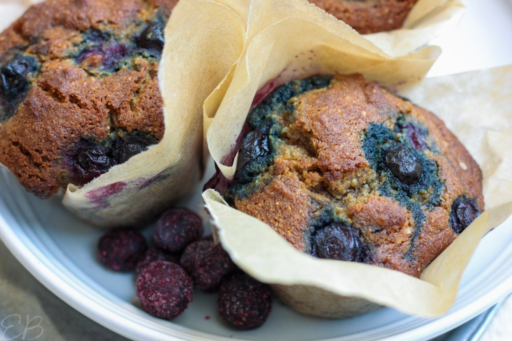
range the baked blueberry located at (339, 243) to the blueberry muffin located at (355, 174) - 0.02 m
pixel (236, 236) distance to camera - 0.15 m
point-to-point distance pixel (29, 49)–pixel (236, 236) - 0.10 m
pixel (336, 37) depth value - 0.19 m
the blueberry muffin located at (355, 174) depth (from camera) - 0.17 m
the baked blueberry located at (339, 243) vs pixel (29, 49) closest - The baked blueberry located at (339, 243)
